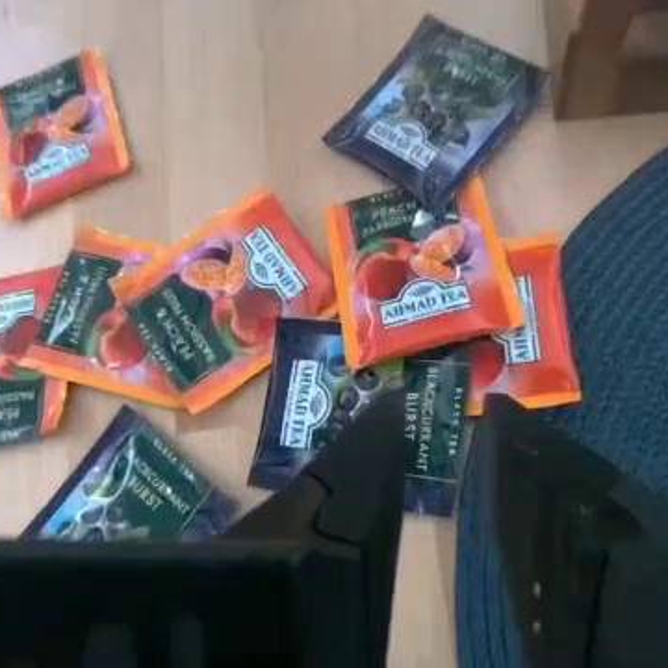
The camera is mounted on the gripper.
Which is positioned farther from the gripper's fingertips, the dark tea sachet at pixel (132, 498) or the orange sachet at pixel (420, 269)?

the dark tea sachet

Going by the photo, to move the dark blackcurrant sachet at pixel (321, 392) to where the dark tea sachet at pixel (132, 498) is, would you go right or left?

left

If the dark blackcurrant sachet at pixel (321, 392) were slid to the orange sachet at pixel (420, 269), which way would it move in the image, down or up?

up

